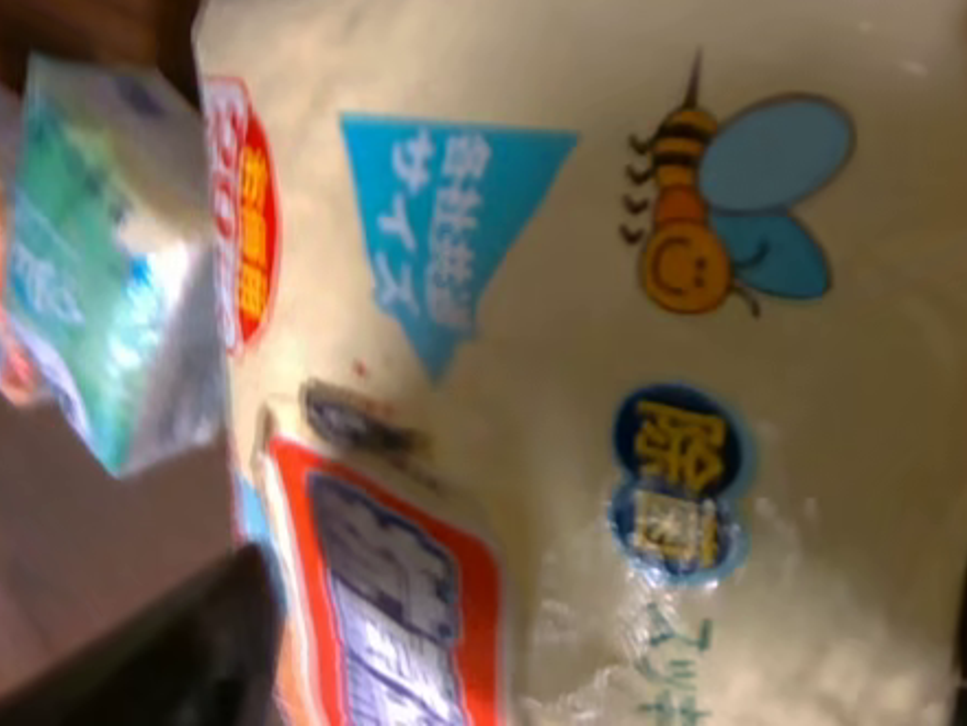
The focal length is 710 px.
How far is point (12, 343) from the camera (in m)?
0.174
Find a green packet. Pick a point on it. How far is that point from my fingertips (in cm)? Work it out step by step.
Where the fingertips would meet: pixel (568, 589), depth ≈ 9.5 cm
Green packet: pixel (110, 290), depth ≈ 13.1 cm
Ahead = object depth − fingertip depth = 13.1 − 9.5 = 3.6 cm
Right of the fingertips ≈ -8.5 cm
Down from the fingertips ≈ -4.2 cm
Total distance = √(ahead² + right² + down²) = √(3.6² + (-8.5)² + (-4.2)²) = 10.1 cm
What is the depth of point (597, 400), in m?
0.069
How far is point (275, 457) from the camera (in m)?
0.094
